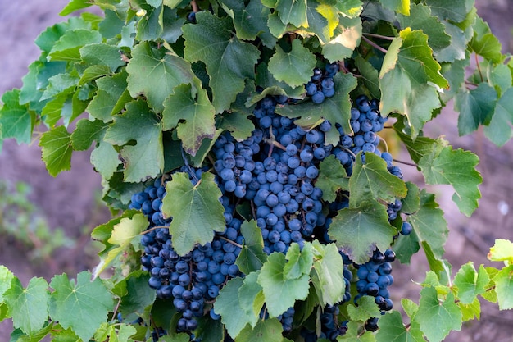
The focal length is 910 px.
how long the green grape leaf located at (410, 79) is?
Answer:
12.7 cm
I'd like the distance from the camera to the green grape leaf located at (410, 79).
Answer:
104.9 cm
